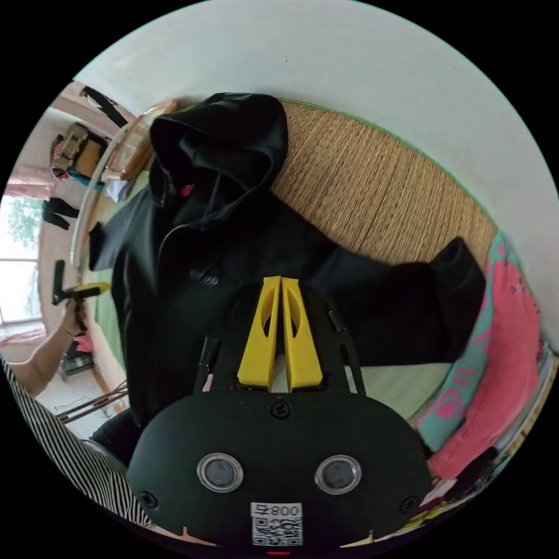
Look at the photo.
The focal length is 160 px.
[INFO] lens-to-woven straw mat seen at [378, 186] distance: 20.6 cm
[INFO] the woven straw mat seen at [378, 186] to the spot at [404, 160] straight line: 9.3 cm
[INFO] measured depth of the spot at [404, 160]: 18.7 cm
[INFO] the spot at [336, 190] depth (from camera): 22.2 cm
